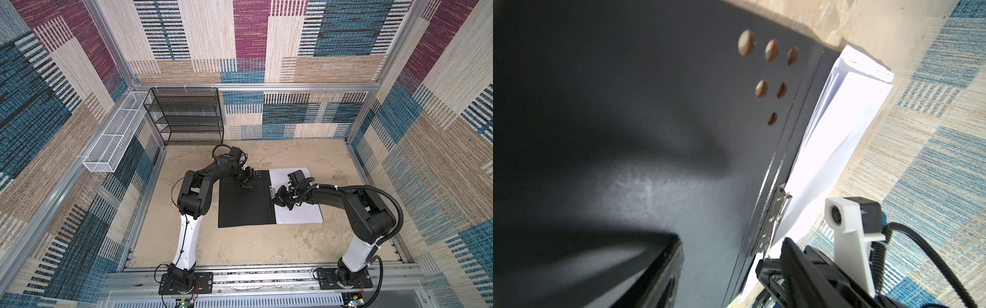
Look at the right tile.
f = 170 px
Prompt: Along the line the hand is pointing, how far ahead of the fingertips does the metal clip at pixel 775,213 lie in cm? Leave out the unit.
Response: 6.1

Prompt: For alignment with the metal clip at pixel 775,213, is a rightward move of the end effector required?
Response: yes

